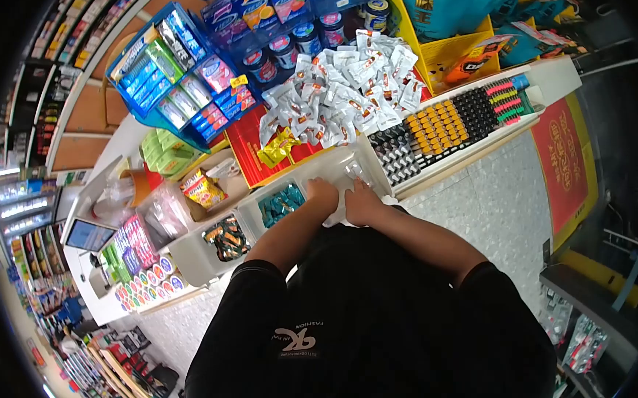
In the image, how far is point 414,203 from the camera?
1278mm

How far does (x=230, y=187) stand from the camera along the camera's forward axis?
57.4 cm

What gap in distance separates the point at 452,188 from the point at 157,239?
1506 mm

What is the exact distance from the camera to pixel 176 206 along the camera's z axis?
0.480m

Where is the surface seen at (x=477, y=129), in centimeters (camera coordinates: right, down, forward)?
(33.8, -15.3, 37.8)

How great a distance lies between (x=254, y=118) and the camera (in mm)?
443

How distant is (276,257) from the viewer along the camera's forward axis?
33.4 centimetres

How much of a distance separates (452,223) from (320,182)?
1090 millimetres

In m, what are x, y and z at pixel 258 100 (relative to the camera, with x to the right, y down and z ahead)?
(-0.126, -0.202, 0.420)

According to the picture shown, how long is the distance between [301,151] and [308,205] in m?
0.112

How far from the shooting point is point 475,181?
1196 mm

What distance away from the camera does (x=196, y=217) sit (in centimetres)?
52.8

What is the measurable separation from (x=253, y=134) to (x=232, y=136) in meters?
0.050

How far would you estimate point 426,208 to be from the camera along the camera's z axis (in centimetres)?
127.3

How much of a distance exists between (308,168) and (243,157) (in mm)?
245

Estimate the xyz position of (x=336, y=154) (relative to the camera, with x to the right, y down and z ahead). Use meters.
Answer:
(0.052, -0.132, 0.664)

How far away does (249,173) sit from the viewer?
0.457 meters

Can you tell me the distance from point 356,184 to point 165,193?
479 millimetres
